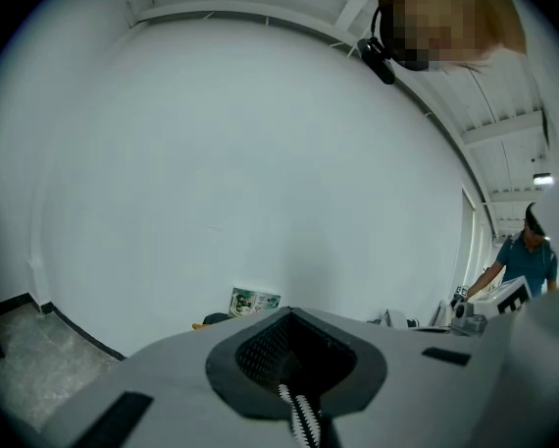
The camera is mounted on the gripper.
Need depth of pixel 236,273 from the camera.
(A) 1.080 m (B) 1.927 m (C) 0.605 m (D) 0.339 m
(C)
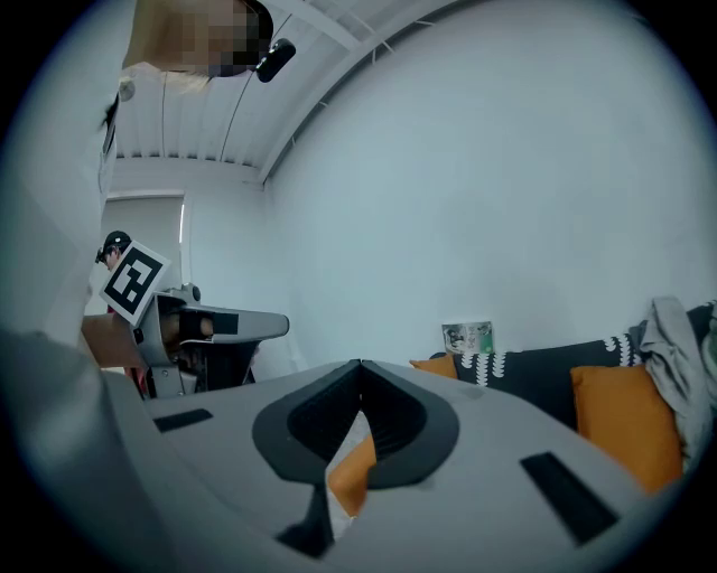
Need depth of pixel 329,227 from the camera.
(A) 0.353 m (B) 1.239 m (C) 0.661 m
(B)
